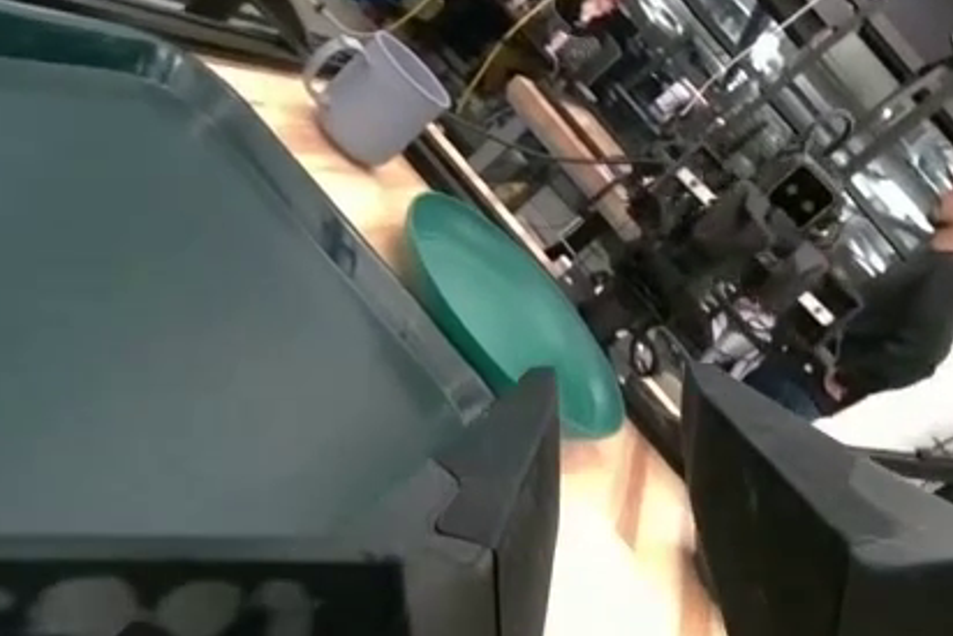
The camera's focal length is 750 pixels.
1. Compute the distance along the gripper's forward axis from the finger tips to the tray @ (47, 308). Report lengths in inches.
Something like 6.6 in.
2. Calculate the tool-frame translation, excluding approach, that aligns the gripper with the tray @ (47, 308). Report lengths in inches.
In gripper coordinates, pointing the fingers straight at the tray @ (47, 308) calls for a shift of 8.2 in to the left and 2.3 in down.
